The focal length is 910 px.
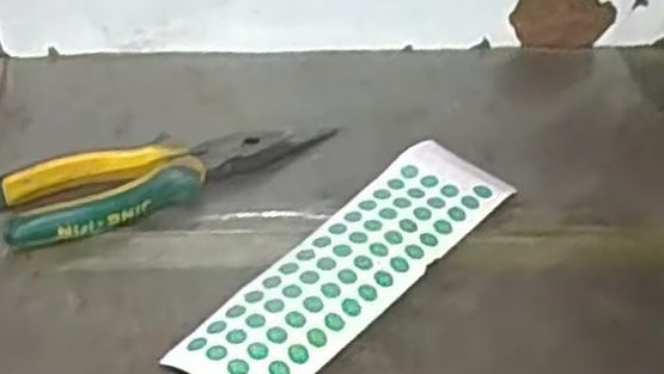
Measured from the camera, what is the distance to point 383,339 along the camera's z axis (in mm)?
433

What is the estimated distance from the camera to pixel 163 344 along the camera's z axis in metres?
0.420

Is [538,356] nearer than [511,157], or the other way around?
[538,356]

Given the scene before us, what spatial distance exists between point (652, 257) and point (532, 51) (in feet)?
0.630

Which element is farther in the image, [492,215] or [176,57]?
[176,57]

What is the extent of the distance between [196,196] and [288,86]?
0.111m

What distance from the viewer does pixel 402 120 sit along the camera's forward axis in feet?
1.861

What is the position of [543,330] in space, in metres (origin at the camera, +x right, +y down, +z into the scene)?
(0.101, 0.069, 0.454)

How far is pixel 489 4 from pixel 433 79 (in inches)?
2.42

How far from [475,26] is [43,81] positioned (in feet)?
0.945

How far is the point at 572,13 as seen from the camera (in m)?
0.632

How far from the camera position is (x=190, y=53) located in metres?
0.600

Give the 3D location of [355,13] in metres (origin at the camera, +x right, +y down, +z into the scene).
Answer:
(0.015, -0.114, 0.606)

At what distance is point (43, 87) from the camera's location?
1.855 ft

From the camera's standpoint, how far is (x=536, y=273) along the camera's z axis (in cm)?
48.4

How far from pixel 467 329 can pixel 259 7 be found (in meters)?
0.263

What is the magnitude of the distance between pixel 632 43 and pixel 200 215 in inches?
13.57

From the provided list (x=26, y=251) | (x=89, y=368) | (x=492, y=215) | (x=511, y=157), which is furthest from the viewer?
(x=511, y=157)

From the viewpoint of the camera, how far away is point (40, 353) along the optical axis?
41.1 cm

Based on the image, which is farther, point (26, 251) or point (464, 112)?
point (464, 112)

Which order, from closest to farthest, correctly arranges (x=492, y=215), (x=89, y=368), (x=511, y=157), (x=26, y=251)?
1. (x=89, y=368)
2. (x=26, y=251)
3. (x=492, y=215)
4. (x=511, y=157)

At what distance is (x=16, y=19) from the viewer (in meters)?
0.567

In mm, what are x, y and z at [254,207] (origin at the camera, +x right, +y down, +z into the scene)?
(-42, 11, 495)
